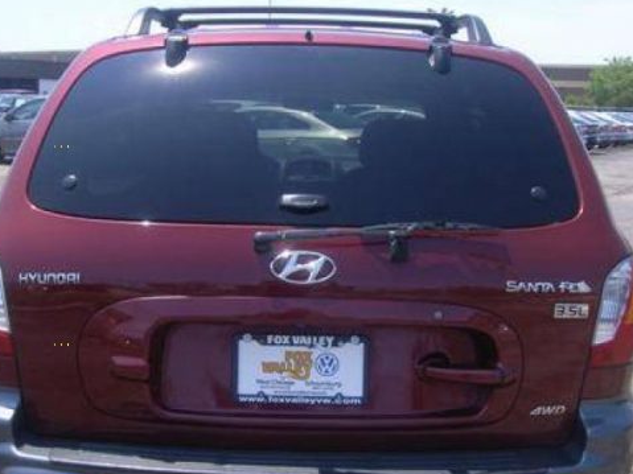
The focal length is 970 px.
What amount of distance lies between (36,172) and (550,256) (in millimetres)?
1596

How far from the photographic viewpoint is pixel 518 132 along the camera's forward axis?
3.08 metres

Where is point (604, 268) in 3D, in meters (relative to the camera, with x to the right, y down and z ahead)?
(0.86, 0.10, 2.89)

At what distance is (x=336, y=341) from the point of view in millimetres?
2785

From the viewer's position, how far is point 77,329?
281 centimetres

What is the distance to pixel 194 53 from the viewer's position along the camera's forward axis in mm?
3199

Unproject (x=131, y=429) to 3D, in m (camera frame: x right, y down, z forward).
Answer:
(-0.55, 0.57, 2.83)

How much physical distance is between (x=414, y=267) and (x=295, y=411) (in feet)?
1.78

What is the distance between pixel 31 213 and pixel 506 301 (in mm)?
1447

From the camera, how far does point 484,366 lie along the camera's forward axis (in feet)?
9.28

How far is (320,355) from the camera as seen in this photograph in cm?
280

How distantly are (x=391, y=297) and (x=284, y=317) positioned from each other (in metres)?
0.31

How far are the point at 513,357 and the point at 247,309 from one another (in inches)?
31.1

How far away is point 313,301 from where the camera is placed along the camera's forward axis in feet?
9.01

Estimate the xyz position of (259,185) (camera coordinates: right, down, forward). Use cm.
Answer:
(-17, -15, 290)

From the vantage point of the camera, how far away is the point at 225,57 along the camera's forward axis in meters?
3.19

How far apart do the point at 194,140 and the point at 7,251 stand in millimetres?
655

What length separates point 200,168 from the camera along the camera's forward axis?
9.66 ft
